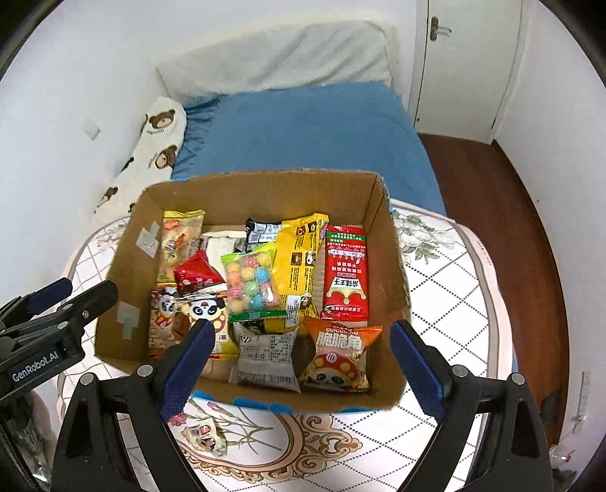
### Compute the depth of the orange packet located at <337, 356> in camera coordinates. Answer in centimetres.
about 24.2 cm

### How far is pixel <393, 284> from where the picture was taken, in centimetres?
about 24.3 cm

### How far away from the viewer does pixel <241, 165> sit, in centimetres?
about 99.4 cm

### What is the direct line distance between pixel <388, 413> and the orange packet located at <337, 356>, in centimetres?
about 13.7 cm

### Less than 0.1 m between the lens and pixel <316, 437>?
no

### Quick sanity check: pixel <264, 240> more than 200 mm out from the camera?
yes

